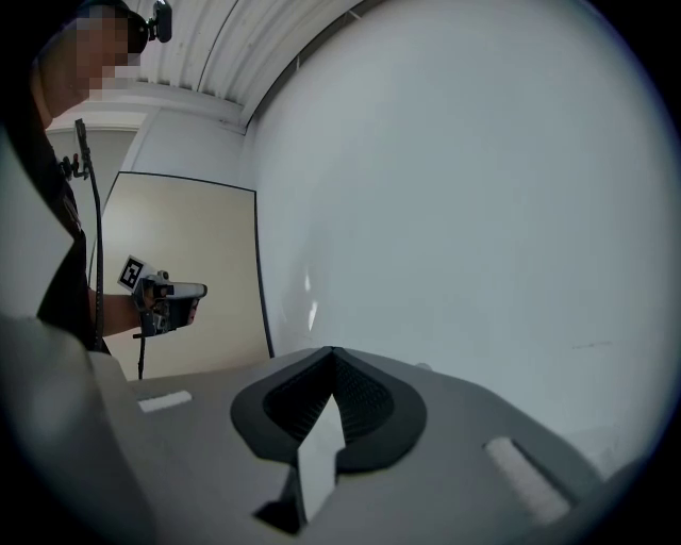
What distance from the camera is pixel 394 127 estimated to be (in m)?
0.327

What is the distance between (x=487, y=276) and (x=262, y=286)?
97.2 cm

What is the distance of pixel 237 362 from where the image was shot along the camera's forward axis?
0.674 metres

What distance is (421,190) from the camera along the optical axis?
0.987ft

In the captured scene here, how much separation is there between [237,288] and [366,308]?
72.3 cm

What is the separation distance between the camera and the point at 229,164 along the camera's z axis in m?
1.182

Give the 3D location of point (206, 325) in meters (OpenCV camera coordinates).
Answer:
(-0.634, 0.269, 0.630)

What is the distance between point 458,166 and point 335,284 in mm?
425

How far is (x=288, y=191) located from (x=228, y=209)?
1.552ft

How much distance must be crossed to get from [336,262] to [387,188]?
247 mm

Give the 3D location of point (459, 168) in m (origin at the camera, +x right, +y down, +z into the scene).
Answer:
(0.239, -0.200, 0.243)

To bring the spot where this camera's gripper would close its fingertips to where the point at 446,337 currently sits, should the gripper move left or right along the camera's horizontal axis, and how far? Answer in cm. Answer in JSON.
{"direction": "right", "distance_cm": 22.2}

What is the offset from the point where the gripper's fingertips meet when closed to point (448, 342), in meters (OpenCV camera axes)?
(0.226, 0.091, 0.162)

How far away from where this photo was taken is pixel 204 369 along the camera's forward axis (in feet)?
1.826

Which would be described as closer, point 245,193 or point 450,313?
point 450,313

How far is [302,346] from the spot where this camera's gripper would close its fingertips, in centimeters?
59.5

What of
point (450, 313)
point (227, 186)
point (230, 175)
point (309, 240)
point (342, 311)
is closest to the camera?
point (450, 313)

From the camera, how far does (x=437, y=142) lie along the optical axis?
26.3 cm

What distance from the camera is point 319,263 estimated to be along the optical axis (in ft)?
1.755

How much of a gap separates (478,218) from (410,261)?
0.158 meters

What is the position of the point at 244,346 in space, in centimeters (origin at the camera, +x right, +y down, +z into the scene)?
(-48.9, 40.0, 72.3)

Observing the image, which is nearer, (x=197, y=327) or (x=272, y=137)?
(x=197, y=327)

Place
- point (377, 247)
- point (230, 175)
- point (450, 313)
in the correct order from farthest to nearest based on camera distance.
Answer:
point (230, 175), point (377, 247), point (450, 313)

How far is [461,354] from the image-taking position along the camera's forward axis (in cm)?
24.8

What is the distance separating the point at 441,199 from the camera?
0.276m

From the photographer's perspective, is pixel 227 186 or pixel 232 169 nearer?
pixel 227 186

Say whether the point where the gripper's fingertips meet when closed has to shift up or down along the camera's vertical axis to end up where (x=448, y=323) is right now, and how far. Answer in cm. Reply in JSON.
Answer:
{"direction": "down", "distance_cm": 5.2}
